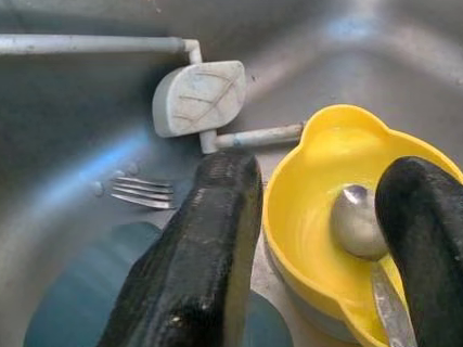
What would the fork near <145, 192> measure tip to tip in centimeters? A rough figure will do. Tell me briefly. Estimated 4 cm.
Do you think the spoon near <360, 225> or the fork near <145, 192> is closer to the camera? Tell me briefly. The nearer one is the spoon.
